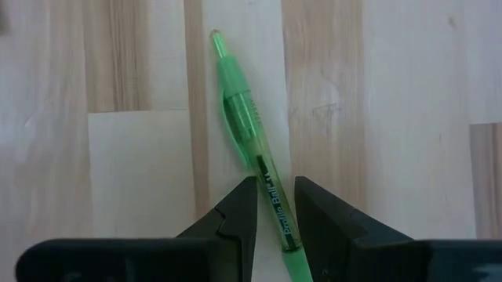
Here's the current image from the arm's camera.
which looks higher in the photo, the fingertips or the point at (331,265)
In the photo, the fingertips appear higher than the point at (331,265).
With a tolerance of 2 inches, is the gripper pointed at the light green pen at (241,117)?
Yes
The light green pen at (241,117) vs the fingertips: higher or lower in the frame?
The light green pen at (241,117) is higher in the frame.
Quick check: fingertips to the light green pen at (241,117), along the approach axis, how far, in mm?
Something like 9 millimetres.
